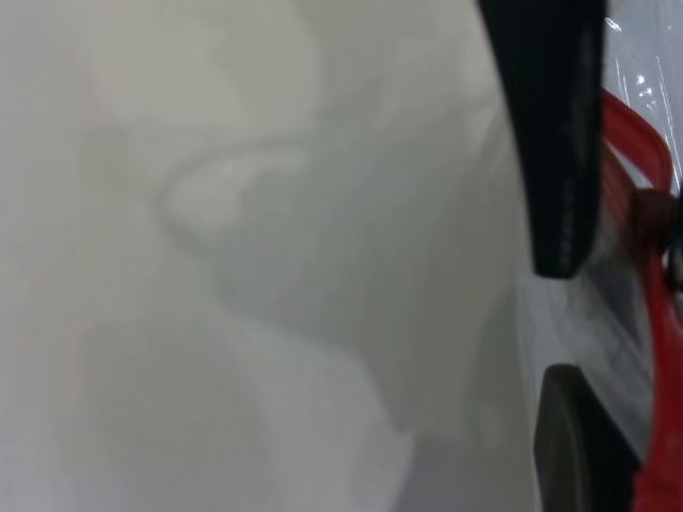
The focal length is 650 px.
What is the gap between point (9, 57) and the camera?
0.317 meters

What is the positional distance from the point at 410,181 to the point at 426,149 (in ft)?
0.062

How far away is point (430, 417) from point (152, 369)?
109 millimetres

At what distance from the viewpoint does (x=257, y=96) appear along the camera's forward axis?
31.1 cm

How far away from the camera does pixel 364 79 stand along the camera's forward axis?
31.6 centimetres

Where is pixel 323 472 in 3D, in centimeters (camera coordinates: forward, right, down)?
(24.0, -0.9, 7.6)

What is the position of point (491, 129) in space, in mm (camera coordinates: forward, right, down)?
(307, 67, -63)

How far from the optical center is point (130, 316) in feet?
0.867

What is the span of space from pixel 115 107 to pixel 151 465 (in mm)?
165

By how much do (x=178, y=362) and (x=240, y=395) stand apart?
2.8 cm

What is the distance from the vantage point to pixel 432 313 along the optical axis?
268 mm

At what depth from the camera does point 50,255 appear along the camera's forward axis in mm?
274

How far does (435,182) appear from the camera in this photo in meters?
0.293

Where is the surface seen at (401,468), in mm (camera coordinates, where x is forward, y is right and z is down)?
(242, 20, 76)

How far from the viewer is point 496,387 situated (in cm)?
25.6

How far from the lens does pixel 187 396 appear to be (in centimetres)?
25.1

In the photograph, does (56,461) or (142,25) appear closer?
(56,461)

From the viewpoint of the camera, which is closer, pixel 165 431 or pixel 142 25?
pixel 165 431

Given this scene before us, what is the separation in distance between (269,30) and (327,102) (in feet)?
0.173

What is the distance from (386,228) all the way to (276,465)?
0.354 ft
